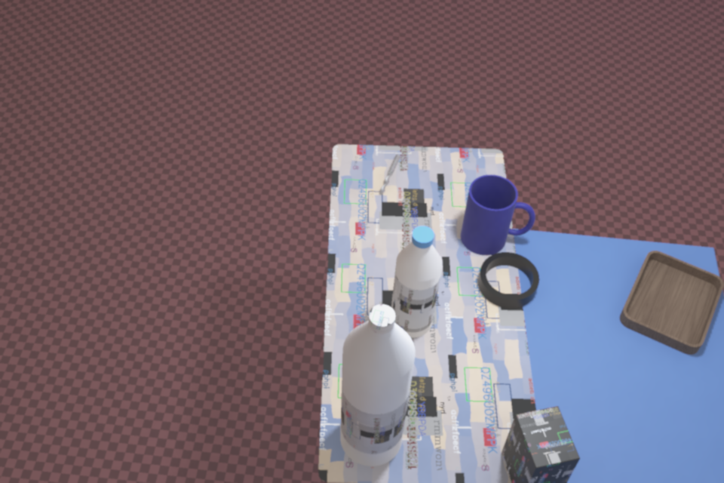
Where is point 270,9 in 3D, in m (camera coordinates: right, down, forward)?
(-0.363, -0.918, 3.362)

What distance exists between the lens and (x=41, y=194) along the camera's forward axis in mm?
2722

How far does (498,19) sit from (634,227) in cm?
111.3

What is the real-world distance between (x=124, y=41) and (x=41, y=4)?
41.7cm

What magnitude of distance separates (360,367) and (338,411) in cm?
25.6

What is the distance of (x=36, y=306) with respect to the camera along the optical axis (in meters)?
2.454

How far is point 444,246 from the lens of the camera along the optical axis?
1.430 m

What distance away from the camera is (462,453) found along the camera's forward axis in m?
1.198

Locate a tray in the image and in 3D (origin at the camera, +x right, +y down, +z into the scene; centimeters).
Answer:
(672,302), at (50.0, 9.8, 136.9)

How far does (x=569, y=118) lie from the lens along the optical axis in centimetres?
302.4

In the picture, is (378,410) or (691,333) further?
(691,333)

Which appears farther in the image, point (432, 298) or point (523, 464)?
point (432, 298)

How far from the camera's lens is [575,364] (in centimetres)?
129.4

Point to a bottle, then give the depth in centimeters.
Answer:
(375,388), 100.9 centimeters

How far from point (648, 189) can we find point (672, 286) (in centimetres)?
151.9

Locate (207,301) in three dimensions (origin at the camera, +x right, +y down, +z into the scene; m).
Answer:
(-0.451, 0.175, 2.484)

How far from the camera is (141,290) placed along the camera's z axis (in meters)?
2.500

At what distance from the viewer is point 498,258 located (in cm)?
138.9

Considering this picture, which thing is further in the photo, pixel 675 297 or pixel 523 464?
pixel 675 297
